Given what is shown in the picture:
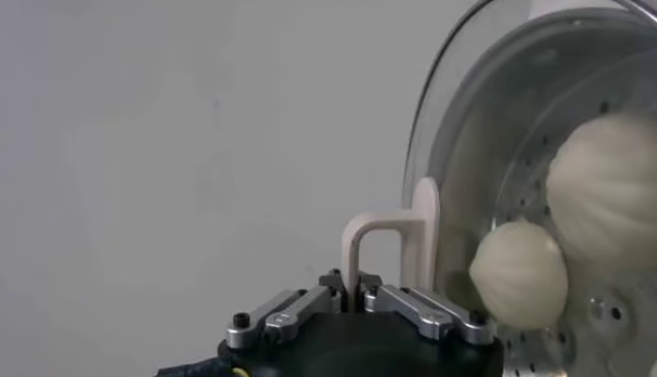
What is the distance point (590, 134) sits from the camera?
0.582 feet

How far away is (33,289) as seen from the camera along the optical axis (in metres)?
0.500

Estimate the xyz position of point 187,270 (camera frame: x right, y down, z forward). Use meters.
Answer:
(-0.202, 0.116, 0.504)

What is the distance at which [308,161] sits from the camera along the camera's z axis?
0.501m

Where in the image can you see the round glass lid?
(467, 122)

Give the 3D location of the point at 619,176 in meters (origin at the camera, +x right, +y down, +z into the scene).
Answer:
(0.132, -0.006, 0.159)

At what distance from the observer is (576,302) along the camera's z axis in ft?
0.762

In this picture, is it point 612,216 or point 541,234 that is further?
point 541,234

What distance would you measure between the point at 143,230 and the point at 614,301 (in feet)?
1.703

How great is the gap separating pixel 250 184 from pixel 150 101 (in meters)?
0.177

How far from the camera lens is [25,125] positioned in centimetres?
48.2

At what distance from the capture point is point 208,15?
1.561 ft

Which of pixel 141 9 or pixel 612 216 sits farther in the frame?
pixel 141 9

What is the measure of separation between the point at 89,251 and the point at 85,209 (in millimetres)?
60

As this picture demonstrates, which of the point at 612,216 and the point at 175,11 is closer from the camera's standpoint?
the point at 612,216

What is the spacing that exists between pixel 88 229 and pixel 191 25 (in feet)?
1.036

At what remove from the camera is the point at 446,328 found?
15.2cm

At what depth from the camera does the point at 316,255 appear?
51.2cm
